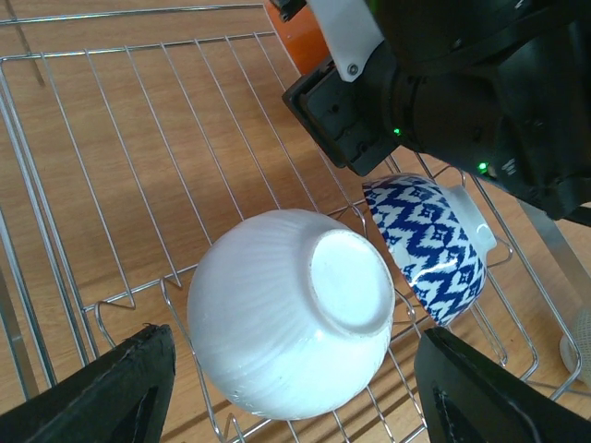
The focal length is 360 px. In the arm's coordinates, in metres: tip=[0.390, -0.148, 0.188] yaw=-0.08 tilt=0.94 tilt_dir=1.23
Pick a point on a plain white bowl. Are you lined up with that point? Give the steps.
Plain white bowl: at (291, 309)
Spot straight below the gripper: (238, 363)
Error right in the picture ~ 0.018 m
Error up in the picture ~ 0.022 m
Picture right, in the arm's axes = (cos(yaw), sin(yaw)) = (cos(-0.08), sin(-0.08)) = (0.997, -0.080)
Picture up, in the arm's axes = (-sin(yaw), cos(yaw)) = (0.080, 0.997)
Move = error right * picture right + error up * picture up = 0.018 * (0.997, -0.080) + 0.022 * (0.080, 0.997) = (0.020, 0.020) m
New position = tip + move = (0.390, -0.148) + (0.020, 0.020) = (0.410, -0.128) m
Length of the move = sqrt(0.020**2 + 0.020**2) = 0.028 m
Lined up (within 0.02 m)? 0.028 >= 0.02, so no
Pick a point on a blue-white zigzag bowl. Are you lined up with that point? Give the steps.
Blue-white zigzag bowl: at (429, 240)
Spot straight below the gripper: (238, 363)
Error right in the picture ~ 0.106 m
Error up in the picture ~ 0.070 m
Picture right, in the arm's axes = (cos(yaw), sin(yaw)) = (cos(-0.08), sin(-0.08)) = (0.997, -0.080)
Picture up, in the arm's axes = (-sin(yaw), cos(yaw)) = (0.080, 0.997)
Move = error right * picture right + error up * picture up = 0.106 * (0.997, -0.080) + 0.070 * (0.080, 0.997) = (0.111, 0.061) m
New position = tip + move = (0.390, -0.148) + (0.111, 0.061) = (0.501, -0.087) m
Length of the move = sqrt(0.111**2 + 0.061**2) = 0.127 m
Lined up (within 0.02 m)? 0.127 >= 0.02, so no
